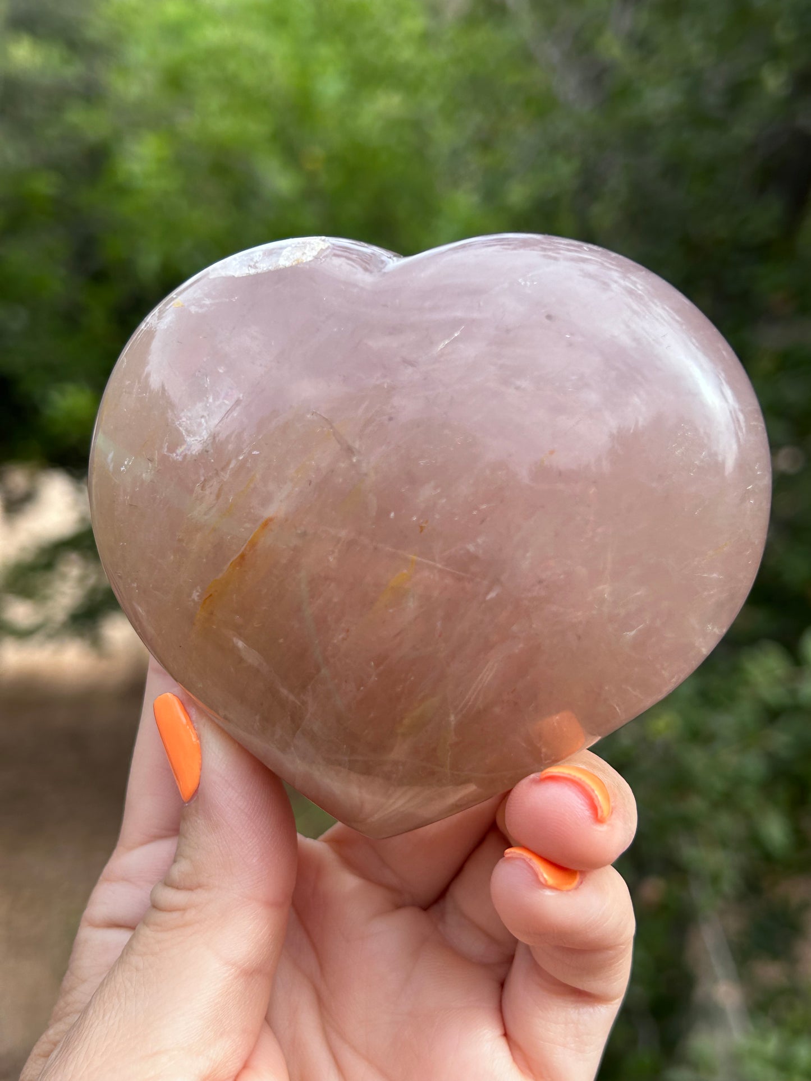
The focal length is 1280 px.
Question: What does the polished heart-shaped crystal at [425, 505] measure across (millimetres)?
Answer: approx. 112mm

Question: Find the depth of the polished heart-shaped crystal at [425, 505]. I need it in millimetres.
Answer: approx. 206mm

